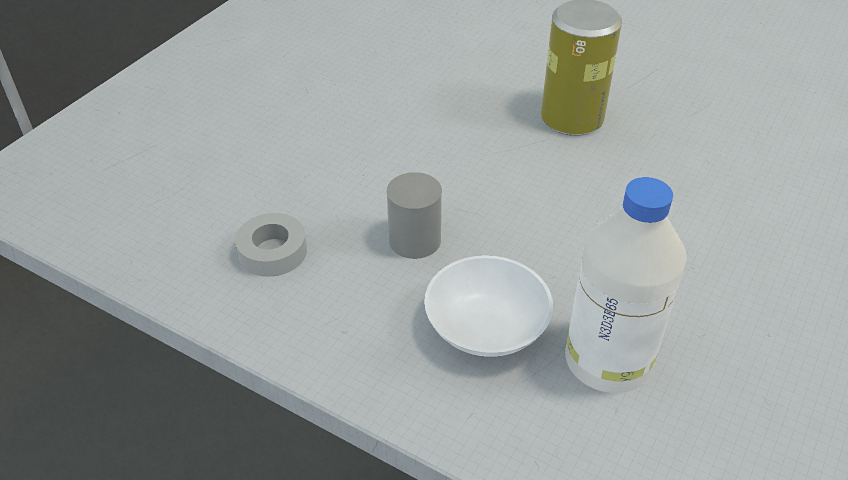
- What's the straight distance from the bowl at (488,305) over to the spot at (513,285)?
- 27 mm
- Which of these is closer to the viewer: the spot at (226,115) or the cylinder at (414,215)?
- the cylinder at (414,215)
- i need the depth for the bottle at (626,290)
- 561 mm
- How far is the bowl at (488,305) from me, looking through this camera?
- 697 mm
